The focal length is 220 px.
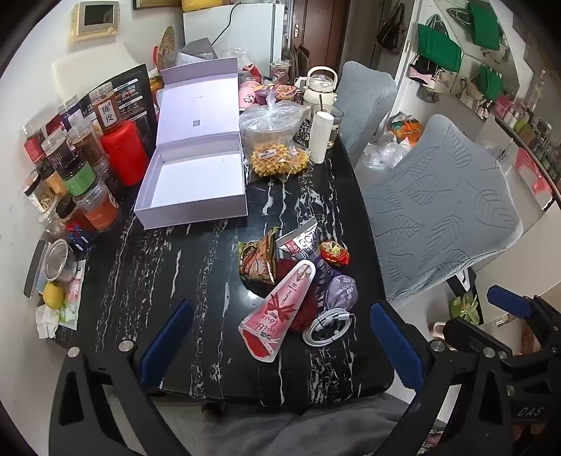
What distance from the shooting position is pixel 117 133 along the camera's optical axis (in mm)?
336

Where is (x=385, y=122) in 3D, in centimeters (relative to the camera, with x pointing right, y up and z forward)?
(101.9, 110.5, 166.9)

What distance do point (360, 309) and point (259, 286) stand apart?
17.1 centimetres

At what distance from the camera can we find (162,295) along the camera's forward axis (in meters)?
0.316

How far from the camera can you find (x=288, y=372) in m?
0.268

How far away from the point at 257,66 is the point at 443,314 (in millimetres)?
1806

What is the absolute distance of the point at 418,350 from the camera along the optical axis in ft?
0.204

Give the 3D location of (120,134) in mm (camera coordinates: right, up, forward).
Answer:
(-352, 228, 339)

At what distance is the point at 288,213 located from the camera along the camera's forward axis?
1.382 feet

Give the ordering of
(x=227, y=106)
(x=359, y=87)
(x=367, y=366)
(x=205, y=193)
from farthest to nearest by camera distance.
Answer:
(x=359, y=87), (x=227, y=106), (x=205, y=193), (x=367, y=366)

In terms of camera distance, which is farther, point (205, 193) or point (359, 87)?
point (359, 87)

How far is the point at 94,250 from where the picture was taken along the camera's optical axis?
0.344 meters

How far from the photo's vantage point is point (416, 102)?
4.702ft

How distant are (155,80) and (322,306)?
0.855m

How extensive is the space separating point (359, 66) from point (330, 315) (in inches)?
38.61

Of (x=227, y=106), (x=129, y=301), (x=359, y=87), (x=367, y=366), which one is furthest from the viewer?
(x=359, y=87)

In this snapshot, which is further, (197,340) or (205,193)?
(205,193)

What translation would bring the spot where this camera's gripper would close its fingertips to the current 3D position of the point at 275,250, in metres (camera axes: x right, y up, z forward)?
(-0.005, 0.016, 0.180)

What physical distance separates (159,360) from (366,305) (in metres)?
0.333

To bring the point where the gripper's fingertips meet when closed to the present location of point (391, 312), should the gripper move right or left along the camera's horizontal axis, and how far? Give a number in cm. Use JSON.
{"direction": "right", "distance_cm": 5.5}

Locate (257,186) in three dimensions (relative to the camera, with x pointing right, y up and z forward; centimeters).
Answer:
(-4.8, 11.1, 45.6)

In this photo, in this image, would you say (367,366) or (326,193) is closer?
(367,366)

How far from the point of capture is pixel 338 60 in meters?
2.724

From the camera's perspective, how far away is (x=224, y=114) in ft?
1.542

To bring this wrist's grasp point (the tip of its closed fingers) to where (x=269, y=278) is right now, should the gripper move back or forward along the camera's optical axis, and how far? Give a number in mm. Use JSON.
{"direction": "forward", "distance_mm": 159}

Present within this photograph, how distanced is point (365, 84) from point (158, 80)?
77.8 cm

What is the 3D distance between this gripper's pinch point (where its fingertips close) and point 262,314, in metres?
0.162
